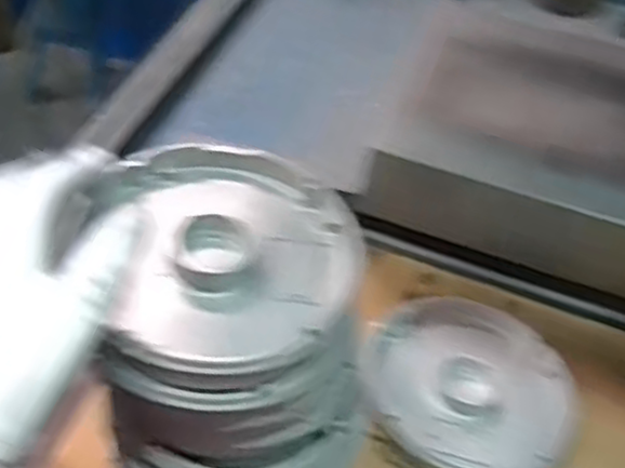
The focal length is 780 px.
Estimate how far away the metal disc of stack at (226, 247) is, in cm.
38.7
